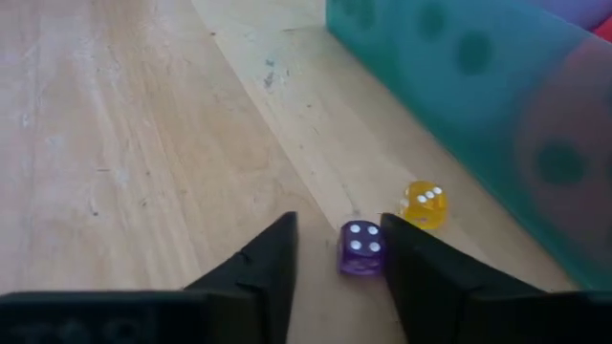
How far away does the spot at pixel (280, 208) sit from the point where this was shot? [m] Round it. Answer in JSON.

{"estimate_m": 0.10}

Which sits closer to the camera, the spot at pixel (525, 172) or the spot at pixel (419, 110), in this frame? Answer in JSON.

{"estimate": "spot at pixel (525, 172)"}

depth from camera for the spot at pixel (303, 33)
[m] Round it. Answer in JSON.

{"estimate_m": 0.17}

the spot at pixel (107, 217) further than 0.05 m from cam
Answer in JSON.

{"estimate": true}

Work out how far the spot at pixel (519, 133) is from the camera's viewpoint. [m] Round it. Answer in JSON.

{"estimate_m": 0.10}

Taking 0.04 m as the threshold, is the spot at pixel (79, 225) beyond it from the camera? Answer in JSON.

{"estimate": true}

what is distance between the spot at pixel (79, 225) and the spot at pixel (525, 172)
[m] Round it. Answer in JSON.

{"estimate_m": 0.14}

